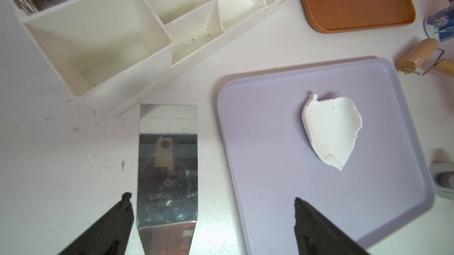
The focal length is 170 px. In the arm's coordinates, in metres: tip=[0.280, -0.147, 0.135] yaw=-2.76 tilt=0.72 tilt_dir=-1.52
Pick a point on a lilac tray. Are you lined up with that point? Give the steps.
Lilac tray: pixel (269, 148)
Spot straight below the gripper: (183, 179)
Error right in the image ≈ 0.122 m
Error up in the image ≈ 0.035 m
Image right, in the arm's axes = (cos(yaw), sin(yaw)) = (cos(-2.76), sin(-2.76)) = (-0.928, -0.372)
Image up, in the arm's axes = (-sin(yaw), cos(yaw)) = (0.372, -0.928)
Move = error right · image right + error up · image up = 0.122 · (-0.928, -0.372) + 0.035 · (0.372, -0.928) = (-0.100, -0.078) m
New position = tip + move = (0.280, -0.147) + (-0.100, -0.078) = (0.180, -0.225) m
Length of the move = √((-0.100)² + (-0.078)²) = 0.127 m
Lined up (within 0.02 m)? 0.127 ≥ 0.02, so no
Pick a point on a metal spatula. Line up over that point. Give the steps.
Metal spatula: pixel (168, 148)
Spot straight below the gripper: (183, 179)
Error right in the image ≈ -0.019 m
Error up in the image ≈ 0.035 m
Image right, in the arm's axes = (cos(yaw), sin(yaw)) = (cos(-2.76), sin(-2.76)) = (-0.928, -0.372)
Image up, in the arm's axes = (-sin(yaw), cos(yaw)) = (0.372, -0.928)
Move = error right · image right + error up · image up = -0.019 · (-0.928, -0.372) + 0.035 · (0.372, -0.928) = (0.031, -0.025) m
New position = tip + move = (0.280, -0.147) + (0.031, -0.025) = (0.311, -0.172) m
Length of the move = √(0.031² + (-0.025)²) = 0.040 m
Lined up already (within 0.02 m)? 0.040 ≥ 0.02, so no
